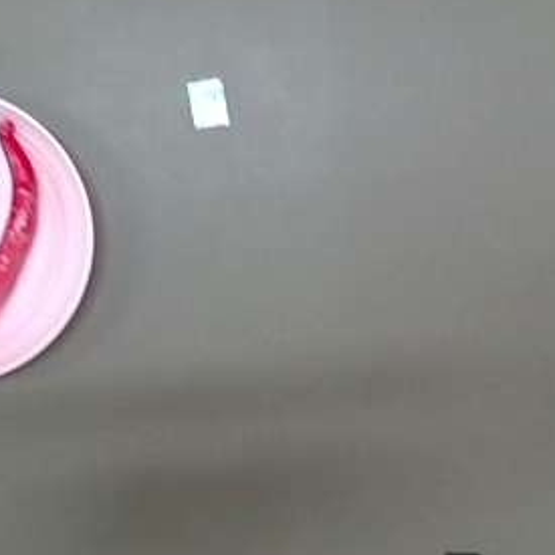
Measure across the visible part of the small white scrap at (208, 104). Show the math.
Physical size ~ 3.5 cm
Opposite edges: (204, 78), (212, 128)
Size in the image = sqrt((212 - 204)**2 + (128 - 78)**2) = 51 px
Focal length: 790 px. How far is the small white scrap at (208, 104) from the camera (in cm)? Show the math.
Depth = focal length * physical size / size in the image = 790 * 3.5 / 51 = 54.2 cm
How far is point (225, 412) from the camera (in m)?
0.56
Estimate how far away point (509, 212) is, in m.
0.56
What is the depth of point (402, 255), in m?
0.56
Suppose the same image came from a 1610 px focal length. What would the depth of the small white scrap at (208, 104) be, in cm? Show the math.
Depth = focal length * physical size / size in the image = 1610 * 3.5 / 51 = 110.5 cm
